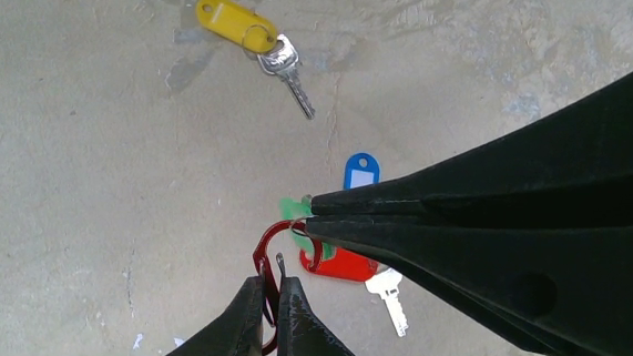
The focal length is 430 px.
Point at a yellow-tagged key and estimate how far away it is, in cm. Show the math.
Location: (220, 16)
Opposite edges: (197, 3), (275, 43)
Span in pixels = √((275 − 197)² + (43 − 3)²) = 88 px
Physical span ≈ 4.9 cm
Distance = focal length × physical span / span in pixels = 430 × 4.9 / 88 = 23.9 cm
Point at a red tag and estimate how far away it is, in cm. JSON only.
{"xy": [350, 266], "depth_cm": 26.3}
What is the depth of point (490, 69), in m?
0.300
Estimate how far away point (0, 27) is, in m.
0.220
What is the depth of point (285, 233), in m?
0.257
